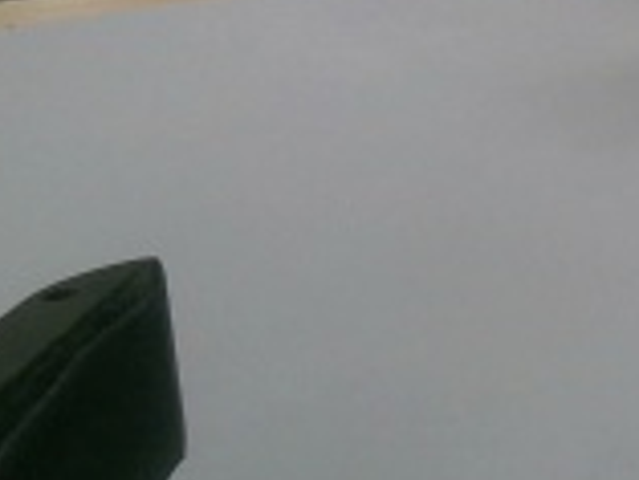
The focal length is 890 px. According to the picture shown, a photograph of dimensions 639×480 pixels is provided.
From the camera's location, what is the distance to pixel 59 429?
72 millimetres

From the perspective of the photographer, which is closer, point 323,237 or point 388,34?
point 323,237

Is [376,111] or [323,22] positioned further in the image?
[323,22]

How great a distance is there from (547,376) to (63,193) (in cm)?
17.7

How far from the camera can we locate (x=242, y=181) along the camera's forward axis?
32.3cm

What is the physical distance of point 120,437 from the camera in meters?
0.080

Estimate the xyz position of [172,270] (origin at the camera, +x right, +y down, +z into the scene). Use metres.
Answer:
(-0.042, 0.009, 0.281)

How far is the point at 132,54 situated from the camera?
0.413 meters

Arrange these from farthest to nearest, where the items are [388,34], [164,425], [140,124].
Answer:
[388,34], [140,124], [164,425]

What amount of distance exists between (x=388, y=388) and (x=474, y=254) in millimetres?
66

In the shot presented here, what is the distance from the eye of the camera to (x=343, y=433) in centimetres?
22.4

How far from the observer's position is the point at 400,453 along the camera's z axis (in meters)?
0.216

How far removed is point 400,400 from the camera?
23.1 cm

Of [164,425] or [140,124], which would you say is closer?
[164,425]

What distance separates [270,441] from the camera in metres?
0.223

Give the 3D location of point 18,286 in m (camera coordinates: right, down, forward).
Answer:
(-0.084, 0.014, 0.280)

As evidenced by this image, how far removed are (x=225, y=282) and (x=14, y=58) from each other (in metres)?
0.191

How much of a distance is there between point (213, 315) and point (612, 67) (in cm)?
23.4

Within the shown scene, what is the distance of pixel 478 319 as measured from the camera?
0.255m

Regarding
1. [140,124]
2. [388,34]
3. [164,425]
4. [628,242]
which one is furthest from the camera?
[388,34]

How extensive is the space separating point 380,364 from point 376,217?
0.233ft

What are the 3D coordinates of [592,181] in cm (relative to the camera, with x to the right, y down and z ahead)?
(10.0, -2.2, 31.4)

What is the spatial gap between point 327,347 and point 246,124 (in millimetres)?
136
